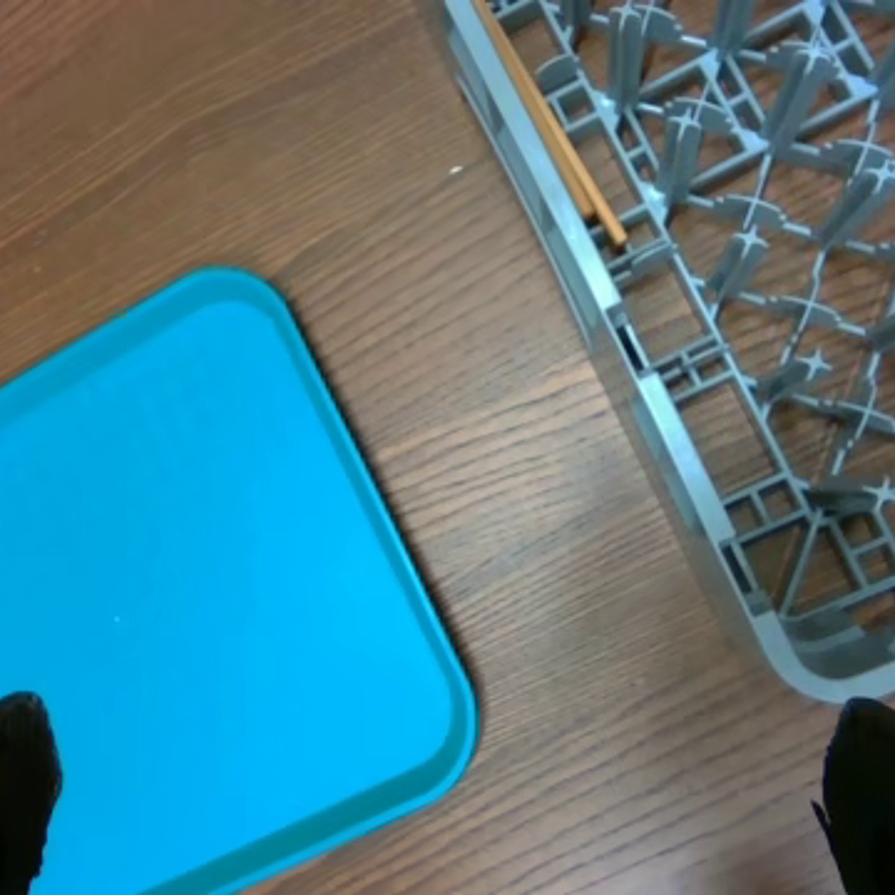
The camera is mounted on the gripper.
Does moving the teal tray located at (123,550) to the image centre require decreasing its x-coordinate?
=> no
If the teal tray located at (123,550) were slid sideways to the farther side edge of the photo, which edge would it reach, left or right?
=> right
